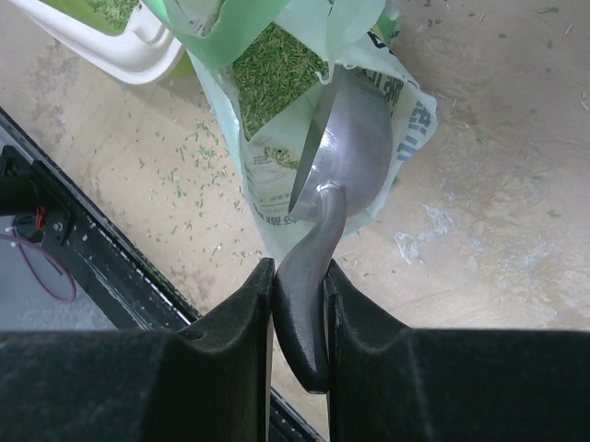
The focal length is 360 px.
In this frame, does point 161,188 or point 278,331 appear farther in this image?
point 161,188

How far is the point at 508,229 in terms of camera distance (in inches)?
12.12

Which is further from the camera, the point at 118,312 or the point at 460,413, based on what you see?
the point at 118,312

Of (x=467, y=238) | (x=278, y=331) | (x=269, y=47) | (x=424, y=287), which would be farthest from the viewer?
(x=424, y=287)

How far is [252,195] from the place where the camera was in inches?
7.85

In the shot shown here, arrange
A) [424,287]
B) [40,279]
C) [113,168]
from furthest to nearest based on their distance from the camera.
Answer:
[40,279] > [113,168] > [424,287]

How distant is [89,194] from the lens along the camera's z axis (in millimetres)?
547

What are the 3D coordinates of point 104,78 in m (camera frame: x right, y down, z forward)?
(-0.272, -0.204, 0.496)

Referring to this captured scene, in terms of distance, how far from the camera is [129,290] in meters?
0.53

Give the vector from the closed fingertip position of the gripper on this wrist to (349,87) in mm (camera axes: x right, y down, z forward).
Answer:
(24, -81, 20)

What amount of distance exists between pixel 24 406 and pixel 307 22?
0.553 feet

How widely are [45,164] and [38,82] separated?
127mm

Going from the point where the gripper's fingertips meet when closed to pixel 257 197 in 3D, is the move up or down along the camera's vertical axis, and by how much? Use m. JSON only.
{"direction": "up", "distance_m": 0.031}

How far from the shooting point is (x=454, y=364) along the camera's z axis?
33 millimetres

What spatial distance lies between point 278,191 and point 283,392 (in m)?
0.33

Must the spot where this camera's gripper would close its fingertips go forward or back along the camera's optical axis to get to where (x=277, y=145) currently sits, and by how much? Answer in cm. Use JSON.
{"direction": "forward", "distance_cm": 4.3}

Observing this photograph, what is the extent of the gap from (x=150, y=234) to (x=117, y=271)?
0.308 ft

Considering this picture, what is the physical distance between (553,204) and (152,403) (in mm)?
339

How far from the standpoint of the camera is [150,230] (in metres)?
0.50

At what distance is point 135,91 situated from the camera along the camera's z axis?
0.47 m

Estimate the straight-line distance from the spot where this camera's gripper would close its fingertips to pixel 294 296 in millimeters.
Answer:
35

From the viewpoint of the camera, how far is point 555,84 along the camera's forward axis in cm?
27.9

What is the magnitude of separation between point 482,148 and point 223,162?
27.5 centimetres

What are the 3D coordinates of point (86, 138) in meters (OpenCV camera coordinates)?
(-0.319, -0.129, 0.531)

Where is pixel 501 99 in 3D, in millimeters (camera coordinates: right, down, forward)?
(166, -104, 296)

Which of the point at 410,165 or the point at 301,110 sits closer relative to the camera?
the point at 301,110

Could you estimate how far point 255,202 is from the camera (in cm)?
20.0
